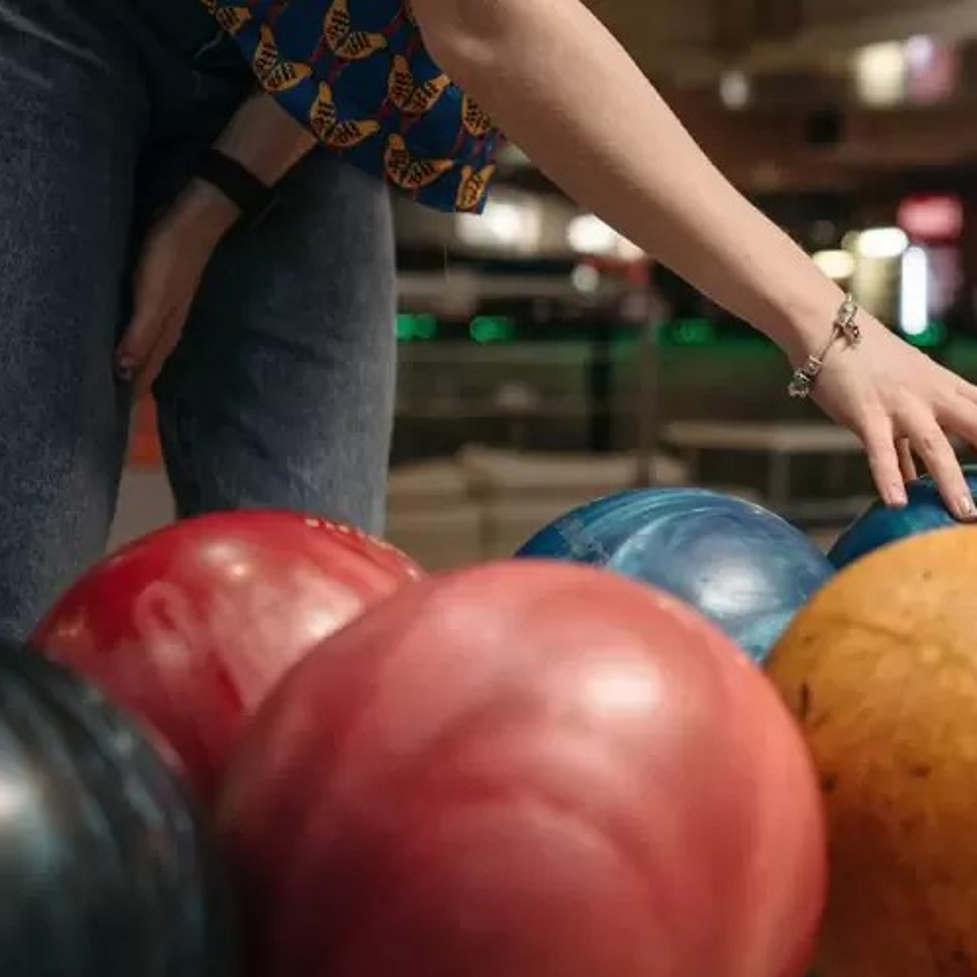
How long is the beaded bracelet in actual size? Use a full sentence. The longest visible dimension of the beaded bracelet is 0.06 metres.
